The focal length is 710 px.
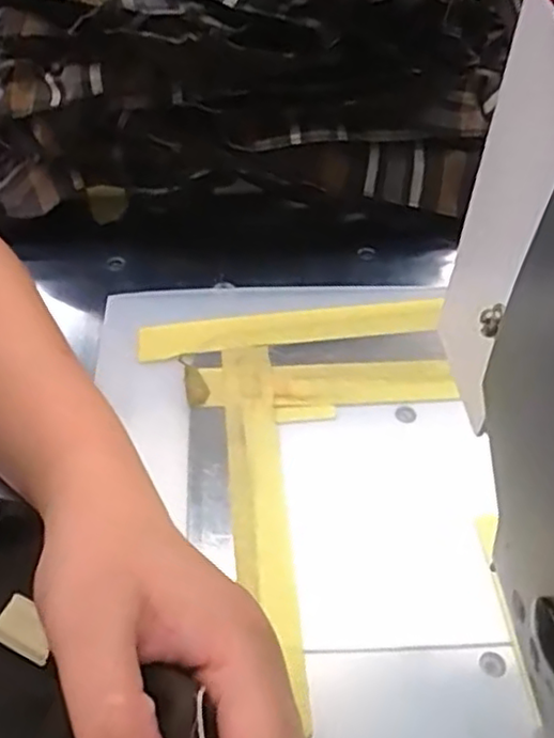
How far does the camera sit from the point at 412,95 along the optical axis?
40.2cm

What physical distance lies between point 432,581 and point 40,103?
319mm

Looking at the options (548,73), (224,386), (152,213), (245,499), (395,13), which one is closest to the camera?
(548,73)

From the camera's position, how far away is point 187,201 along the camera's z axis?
467mm

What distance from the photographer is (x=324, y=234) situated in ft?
1.476

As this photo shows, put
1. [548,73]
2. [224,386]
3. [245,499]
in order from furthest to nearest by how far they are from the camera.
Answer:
[224,386], [245,499], [548,73]

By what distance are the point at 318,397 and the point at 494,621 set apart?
12.4cm

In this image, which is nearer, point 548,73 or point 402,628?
point 548,73

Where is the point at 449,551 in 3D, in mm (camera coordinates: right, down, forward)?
(71, 75, 300)

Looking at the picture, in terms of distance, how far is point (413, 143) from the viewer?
1.396 feet

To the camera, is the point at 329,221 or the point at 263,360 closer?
the point at 263,360

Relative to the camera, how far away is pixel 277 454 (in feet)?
1.080

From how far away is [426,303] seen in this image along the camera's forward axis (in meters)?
0.391

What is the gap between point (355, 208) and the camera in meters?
0.439

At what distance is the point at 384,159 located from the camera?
16.44 inches

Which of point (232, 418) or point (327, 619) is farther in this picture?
point (232, 418)

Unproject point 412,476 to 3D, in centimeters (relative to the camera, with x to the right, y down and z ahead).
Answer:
(6.0, 4.8, 32.5)

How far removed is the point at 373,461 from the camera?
331mm

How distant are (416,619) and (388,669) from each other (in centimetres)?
2.3

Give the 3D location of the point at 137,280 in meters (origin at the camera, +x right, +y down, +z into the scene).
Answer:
(-0.081, -0.051, 0.404)

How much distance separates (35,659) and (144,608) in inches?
3.42

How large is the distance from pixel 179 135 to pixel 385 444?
21.4 centimetres

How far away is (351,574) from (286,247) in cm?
22.1
